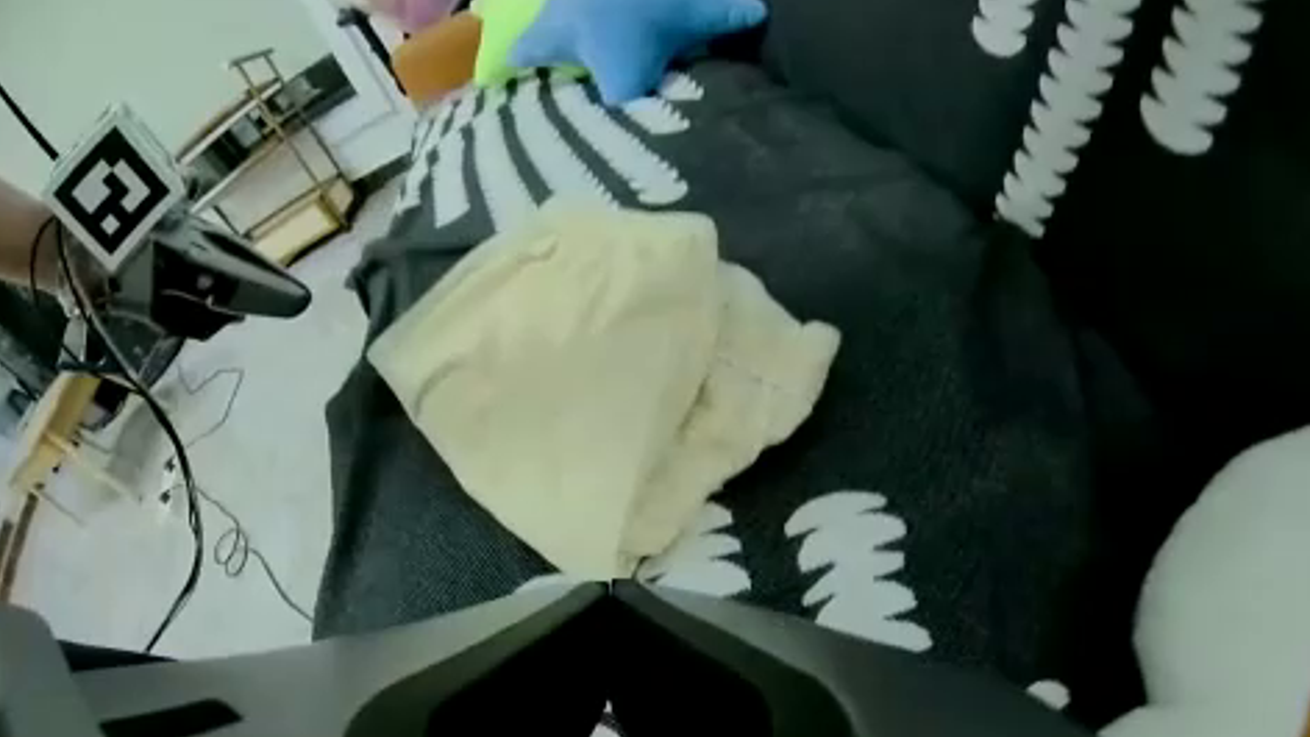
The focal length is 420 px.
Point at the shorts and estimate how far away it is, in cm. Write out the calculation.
Location: (579, 374)
Opposite edges: (470, 496), (719, 257)
Span in pixels = √((719 - 470)² + (496 - 257)²) = 345 px
True span ≈ 18.6 cm
Depth = focal length × true span / span in pixels = 420 × 18.6 / 345 = 22.6 cm
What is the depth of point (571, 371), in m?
0.22
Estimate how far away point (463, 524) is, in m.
0.22
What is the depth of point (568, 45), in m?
0.49
